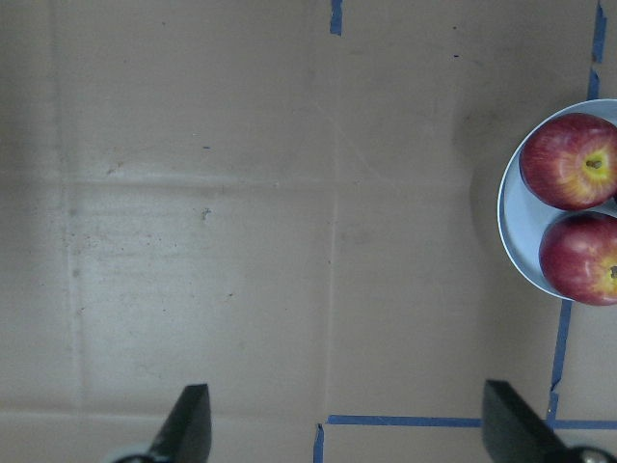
In the photo, does the apple @ (569,158) appear to the left of the hand?
A: Yes B: No
B: No
How far is the apple @ (569,158) beyond where the jaws currently end, along the gripper axis?
A: 19.5 centimeters B: 6.9 centimeters C: 4.1 centimeters D: 11.6 centimeters
A: 19.5 centimeters
In the wrist cam view, is the apple @ (569,158) up or down from where the gripper points, and by how much?
A: up by 9.5 centimeters B: down by 9.5 centimeters
A: up by 9.5 centimeters
